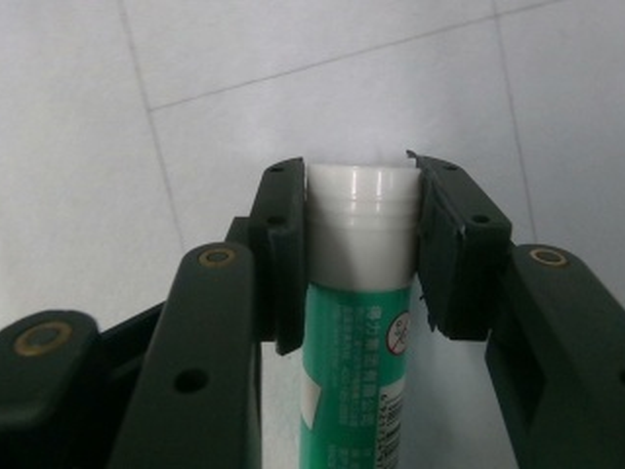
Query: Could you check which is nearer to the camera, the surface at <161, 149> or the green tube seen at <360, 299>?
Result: That's the green tube seen at <360, 299>.
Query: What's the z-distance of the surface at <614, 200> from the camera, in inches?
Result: 3.9 in.
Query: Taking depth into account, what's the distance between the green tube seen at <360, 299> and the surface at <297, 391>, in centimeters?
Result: roughly 3.7 cm
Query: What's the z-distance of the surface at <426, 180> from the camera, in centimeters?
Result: That's 9.5 cm.
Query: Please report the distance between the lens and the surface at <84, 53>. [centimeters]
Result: The depth is 12.0 cm.
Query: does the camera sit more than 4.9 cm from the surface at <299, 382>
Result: yes
